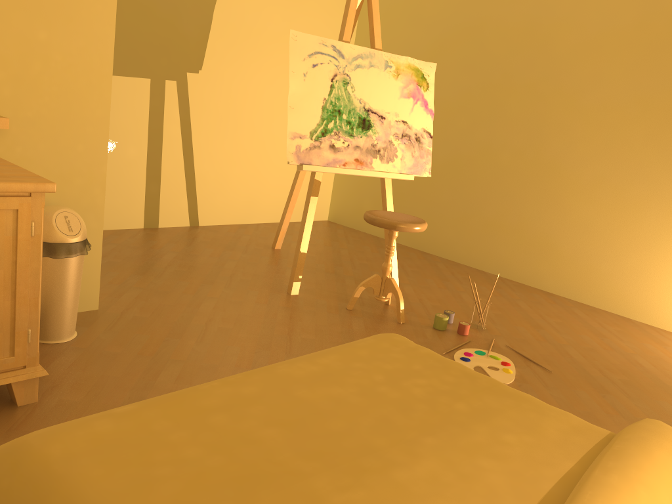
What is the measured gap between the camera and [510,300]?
3942mm

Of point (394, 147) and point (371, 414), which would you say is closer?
point (371, 414)

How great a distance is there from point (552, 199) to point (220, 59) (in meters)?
2.69

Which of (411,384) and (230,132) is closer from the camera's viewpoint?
(411,384)

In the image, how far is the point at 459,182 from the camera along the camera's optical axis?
4.76 meters

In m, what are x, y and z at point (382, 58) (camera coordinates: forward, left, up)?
(3.49, -0.28, 1.16)

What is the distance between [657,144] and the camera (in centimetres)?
376

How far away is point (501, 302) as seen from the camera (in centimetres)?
386

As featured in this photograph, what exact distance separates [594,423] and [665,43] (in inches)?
104

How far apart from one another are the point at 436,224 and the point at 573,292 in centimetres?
125

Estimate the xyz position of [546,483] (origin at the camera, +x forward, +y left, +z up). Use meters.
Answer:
(1.11, -0.40, -0.44)

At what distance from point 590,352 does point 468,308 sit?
0.74m

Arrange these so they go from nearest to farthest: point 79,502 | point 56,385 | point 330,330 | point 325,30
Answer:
point 79,502 → point 56,385 → point 330,330 → point 325,30

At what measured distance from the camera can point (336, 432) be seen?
1.17 meters

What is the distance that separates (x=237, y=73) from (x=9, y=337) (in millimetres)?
3265

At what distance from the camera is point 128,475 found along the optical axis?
3.11ft

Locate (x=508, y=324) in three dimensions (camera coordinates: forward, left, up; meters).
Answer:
(3.42, -1.01, -0.43)

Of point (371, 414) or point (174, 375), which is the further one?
point (174, 375)

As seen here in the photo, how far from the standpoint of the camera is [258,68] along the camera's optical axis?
185 inches

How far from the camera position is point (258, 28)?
15.1 feet

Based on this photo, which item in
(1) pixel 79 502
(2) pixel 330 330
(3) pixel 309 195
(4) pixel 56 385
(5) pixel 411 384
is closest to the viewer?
(1) pixel 79 502

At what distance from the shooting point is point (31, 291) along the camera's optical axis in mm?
1771

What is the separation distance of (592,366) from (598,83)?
2077mm
